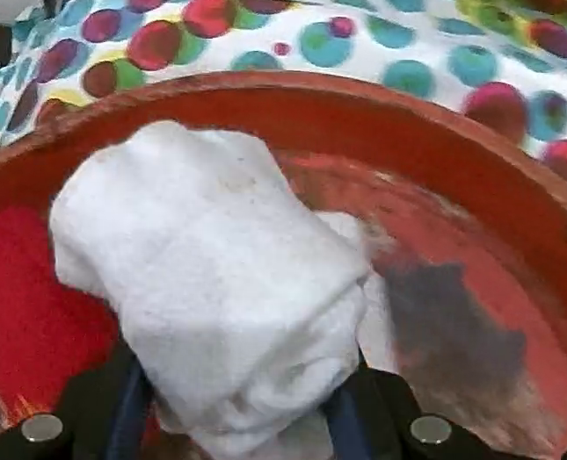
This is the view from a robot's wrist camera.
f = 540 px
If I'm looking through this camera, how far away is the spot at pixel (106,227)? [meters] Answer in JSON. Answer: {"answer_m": 0.107}
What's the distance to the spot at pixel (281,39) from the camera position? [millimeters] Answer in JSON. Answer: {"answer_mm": 228}
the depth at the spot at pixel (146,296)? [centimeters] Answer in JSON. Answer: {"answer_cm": 10.0}
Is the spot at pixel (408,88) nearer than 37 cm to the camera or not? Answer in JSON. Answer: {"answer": true}
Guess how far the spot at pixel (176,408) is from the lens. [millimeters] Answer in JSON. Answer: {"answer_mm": 103}
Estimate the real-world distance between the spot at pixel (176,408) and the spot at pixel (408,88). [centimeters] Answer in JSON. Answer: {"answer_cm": 17.3}
